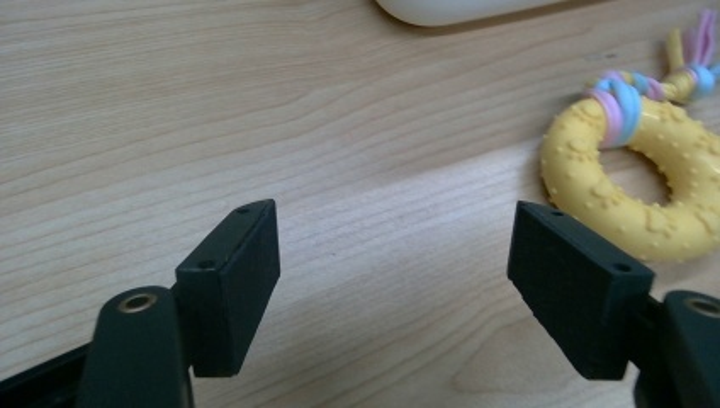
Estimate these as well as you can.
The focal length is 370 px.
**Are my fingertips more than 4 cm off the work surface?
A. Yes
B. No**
B

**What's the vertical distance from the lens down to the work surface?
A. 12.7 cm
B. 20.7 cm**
A

